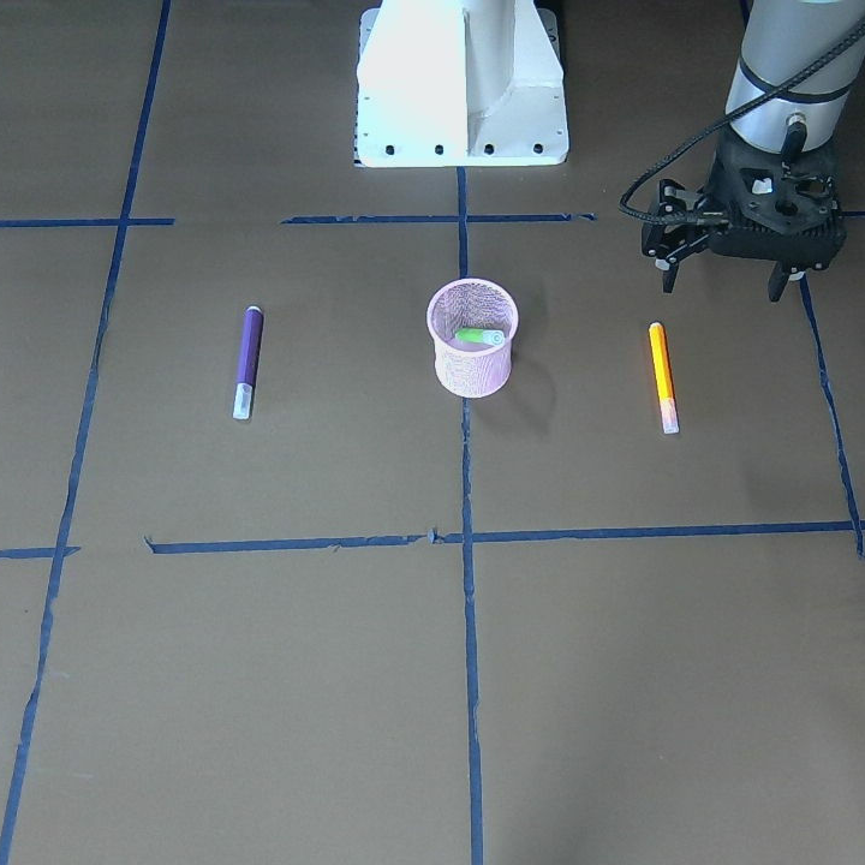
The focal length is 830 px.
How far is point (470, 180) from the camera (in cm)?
101.5
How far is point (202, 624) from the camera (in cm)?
79.0
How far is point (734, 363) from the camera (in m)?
0.93
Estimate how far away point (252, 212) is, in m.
0.99
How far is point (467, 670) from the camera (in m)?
0.78
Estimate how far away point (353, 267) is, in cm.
96.5
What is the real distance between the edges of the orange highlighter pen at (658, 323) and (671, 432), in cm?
13.2
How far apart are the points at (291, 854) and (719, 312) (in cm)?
70.5
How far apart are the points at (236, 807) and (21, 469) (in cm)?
40.8
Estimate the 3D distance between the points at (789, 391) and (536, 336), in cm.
28.8
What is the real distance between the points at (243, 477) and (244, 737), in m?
0.25
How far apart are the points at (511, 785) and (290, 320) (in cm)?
54.2
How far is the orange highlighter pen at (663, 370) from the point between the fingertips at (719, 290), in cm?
20.2
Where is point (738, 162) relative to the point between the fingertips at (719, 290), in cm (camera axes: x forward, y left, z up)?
-16.4, 2.5, 5.6
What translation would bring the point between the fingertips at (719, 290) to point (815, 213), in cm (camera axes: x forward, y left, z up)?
-18.7, -1.8, 1.6
